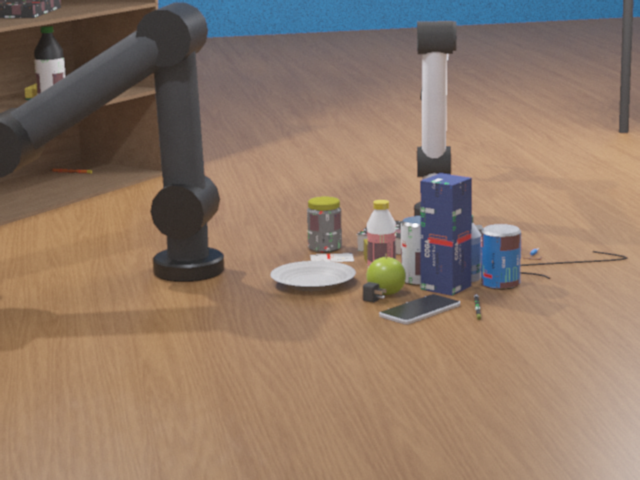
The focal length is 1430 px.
Of the surface at (113,436) and the phone at (419,309), the more remote from the camera is the phone at (419,309).
Of the jar at (324,224) and the surface at (332,18), the more remote from the camera is the surface at (332,18).
The camera sees the plate at (313,275) at a depth of 2.80 m.
